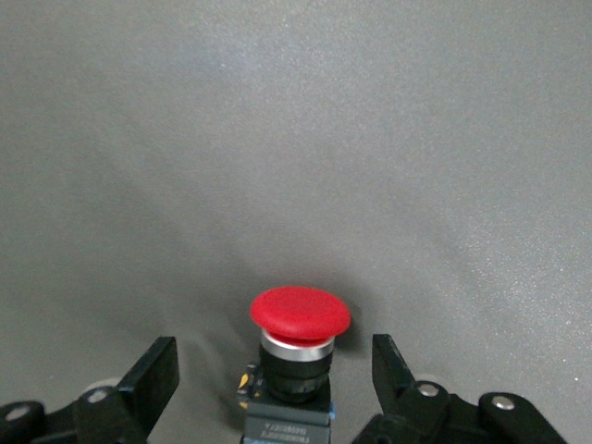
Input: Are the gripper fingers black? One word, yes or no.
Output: Yes
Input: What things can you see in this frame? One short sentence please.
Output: A red mushroom-style push button with a black body and two black gripper fingers, over a grey surface.
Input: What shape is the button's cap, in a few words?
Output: Round, mushroom-shaped dome
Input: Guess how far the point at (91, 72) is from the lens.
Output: Somewhere near 15.4 centimetres.
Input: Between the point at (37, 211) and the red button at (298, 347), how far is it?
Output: Approximately 13.4 centimetres.
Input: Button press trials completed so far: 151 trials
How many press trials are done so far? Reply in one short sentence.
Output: 151 trials have been completed so far.
